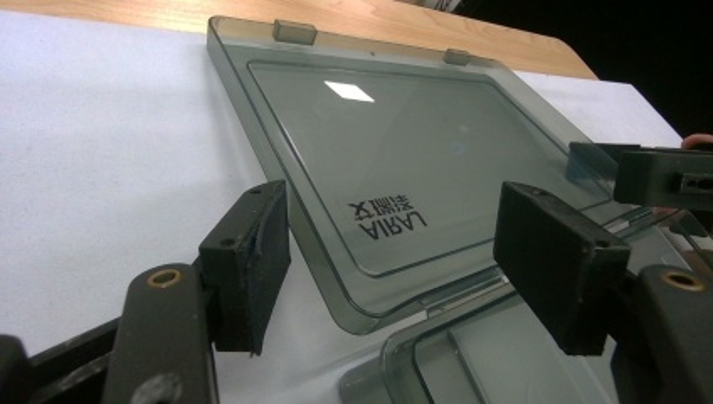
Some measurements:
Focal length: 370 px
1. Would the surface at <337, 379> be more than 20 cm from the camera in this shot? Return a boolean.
False
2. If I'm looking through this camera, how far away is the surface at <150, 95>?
The range from the camera to the surface at <150, 95> is 0.129 m.
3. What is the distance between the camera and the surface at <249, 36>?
Looking through the camera, the surface at <249, 36> is about 0.161 m away.
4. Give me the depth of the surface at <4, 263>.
Measured from the camera, the surface at <4, 263> is 0.086 m away.
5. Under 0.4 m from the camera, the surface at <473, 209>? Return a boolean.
True
